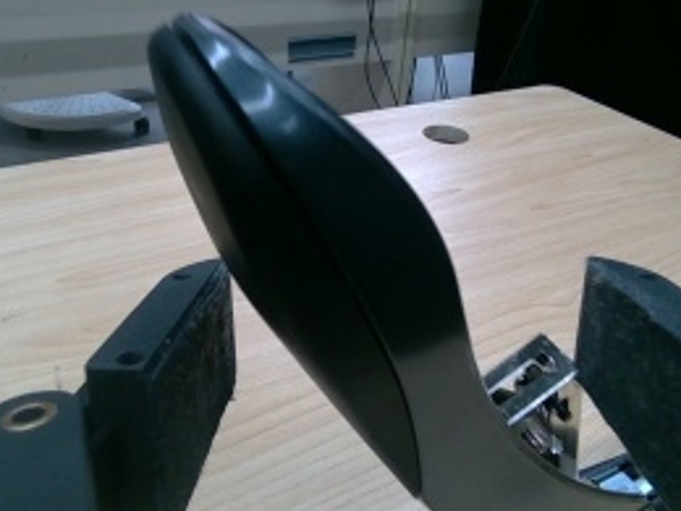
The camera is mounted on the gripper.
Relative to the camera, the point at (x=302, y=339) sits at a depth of 8.4 cm.
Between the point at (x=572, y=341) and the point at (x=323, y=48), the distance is 144.6 cm.
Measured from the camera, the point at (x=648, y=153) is 58.9 cm away.
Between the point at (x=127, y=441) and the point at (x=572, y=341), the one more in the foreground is the point at (x=127, y=441).
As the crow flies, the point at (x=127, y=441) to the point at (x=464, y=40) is 194.8 cm.
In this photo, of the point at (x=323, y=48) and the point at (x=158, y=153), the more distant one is the point at (x=323, y=48).
